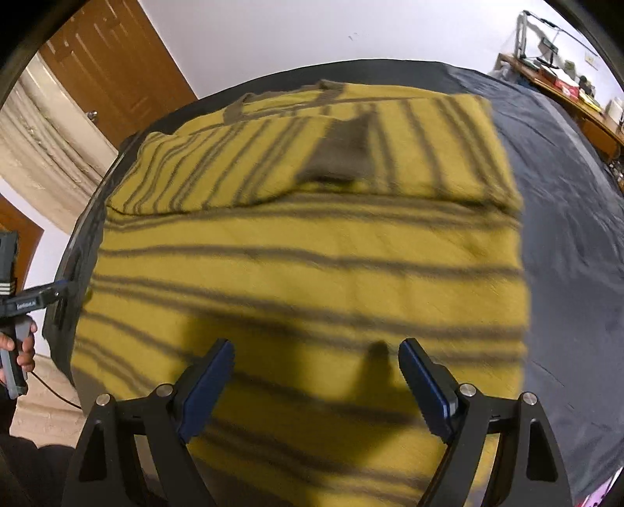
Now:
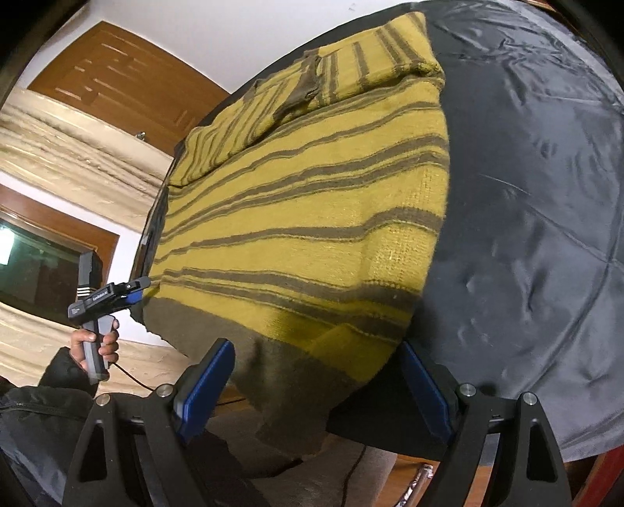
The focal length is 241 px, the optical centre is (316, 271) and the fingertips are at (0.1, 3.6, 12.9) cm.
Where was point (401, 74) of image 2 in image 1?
[487, 201]
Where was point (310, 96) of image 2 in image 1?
[363, 175]
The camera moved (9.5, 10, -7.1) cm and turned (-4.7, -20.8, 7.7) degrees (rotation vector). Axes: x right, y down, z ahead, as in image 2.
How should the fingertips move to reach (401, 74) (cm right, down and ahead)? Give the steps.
Same point in image 1: (487, 201)
Lens distortion: too large to triangulate
Depth by eye ≈ 16.0 cm
Right of the camera ≈ 8.0 cm
Down from the camera ≈ -18.6 cm
Offset = (right, down, depth) − fingertips = (8.0, -18.6, 16.0) − (0.1, 3.6, 12.9) = (7.9, -22.2, 3.1) cm
Is that point where the fingertips would close? no
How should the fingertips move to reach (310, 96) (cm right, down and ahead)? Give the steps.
Same point in image 1: (363, 175)
Lens distortion: noticeable, but triangulation still works here
With the camera's turn undone = (363, 175) rotated by (4.7, 20.8, -7.7) degrees = (451, 122)
Parallax in x = 451 − 310 = 141 px
Pixels from centre = 451 − 316 = 135 px
Depth = (focal length × move right − pixels from centre × move ahead) ÷ parallax = (241 × 9.5 − 135 × (-7.1)) ÷ 141 = (2289.5 − (-958.5)) ÷ 141 = 3248 ÷ 141 = 23.0 cm
Right of the camera ≈ -0.8 cm
Down from the camera ≈ -20.6 cm
Offset = (right, down, depth) − fingertips = (-0.8, -20.6, 23.0) − (0.1, 3.6, 12.9) = (-0.9, -24.2, 10.1) cm
Is that point where the fingertips would close? no
